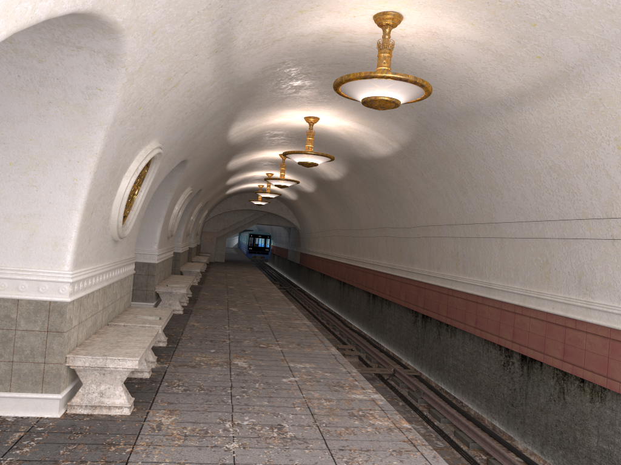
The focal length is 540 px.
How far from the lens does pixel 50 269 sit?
14.9 ft

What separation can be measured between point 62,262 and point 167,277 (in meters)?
8.35

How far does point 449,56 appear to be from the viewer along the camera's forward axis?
6136 mm

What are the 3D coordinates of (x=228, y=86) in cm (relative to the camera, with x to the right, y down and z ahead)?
(-101, -180, 663)

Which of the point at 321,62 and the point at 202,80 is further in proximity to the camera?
the point at 321,62

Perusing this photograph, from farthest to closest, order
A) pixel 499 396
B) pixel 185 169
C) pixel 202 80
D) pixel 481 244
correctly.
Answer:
pixel 185 169, pixel 481 244, pixel 499 396, pixel 202 80

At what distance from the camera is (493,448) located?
705 cm

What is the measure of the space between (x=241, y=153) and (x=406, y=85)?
28.7 feet

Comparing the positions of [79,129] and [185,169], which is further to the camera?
[185,169]

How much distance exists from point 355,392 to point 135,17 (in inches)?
174

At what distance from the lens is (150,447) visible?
13.3 ft

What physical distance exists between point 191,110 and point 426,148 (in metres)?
4.35

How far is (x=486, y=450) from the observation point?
7.14 metres

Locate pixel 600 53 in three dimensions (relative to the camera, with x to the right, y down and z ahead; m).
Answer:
(2.55, -1.58, 4.73)

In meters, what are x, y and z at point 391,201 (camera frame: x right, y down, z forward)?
(1.94, -0.73, 12.86)

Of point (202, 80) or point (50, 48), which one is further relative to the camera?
point (202, 80)

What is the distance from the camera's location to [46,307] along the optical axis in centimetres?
452

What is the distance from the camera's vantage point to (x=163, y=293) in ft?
34.8

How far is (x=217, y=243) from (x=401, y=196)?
68.3 feet

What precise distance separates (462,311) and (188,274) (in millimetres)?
9482

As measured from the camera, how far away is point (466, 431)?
7813 millimetres

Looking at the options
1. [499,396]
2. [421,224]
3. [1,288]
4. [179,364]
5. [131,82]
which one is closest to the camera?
[131,82]

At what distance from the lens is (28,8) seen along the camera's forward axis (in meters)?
2.31
